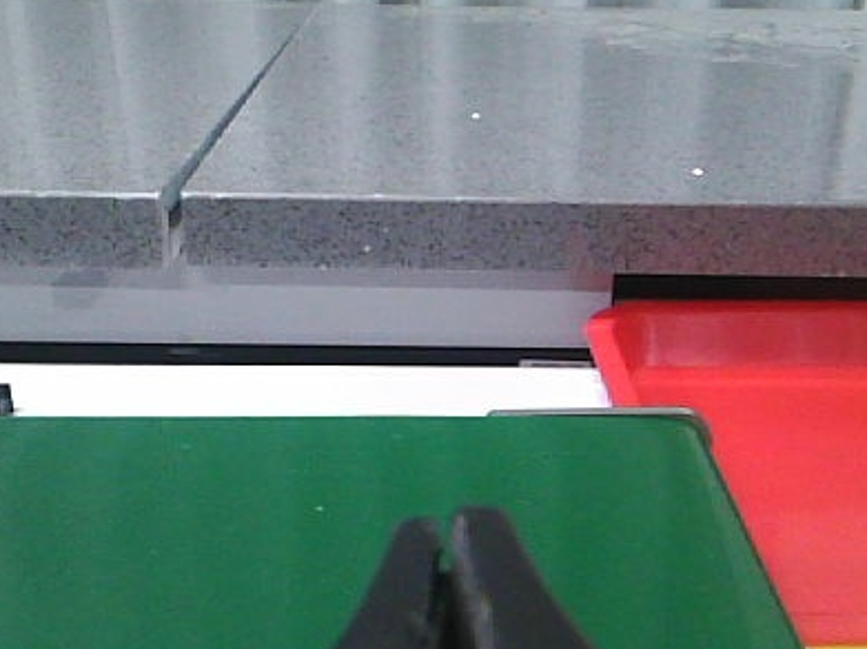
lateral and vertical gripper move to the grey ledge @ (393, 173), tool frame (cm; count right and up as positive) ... -2.4, -5.6
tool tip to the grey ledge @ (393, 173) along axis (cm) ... 42.6
